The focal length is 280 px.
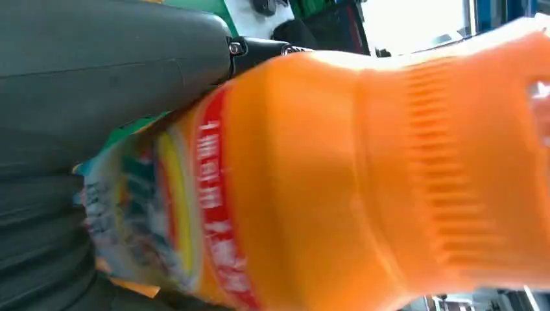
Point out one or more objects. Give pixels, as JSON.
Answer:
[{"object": "bottle", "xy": [363, 182]}]

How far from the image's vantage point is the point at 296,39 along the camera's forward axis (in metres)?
0.831
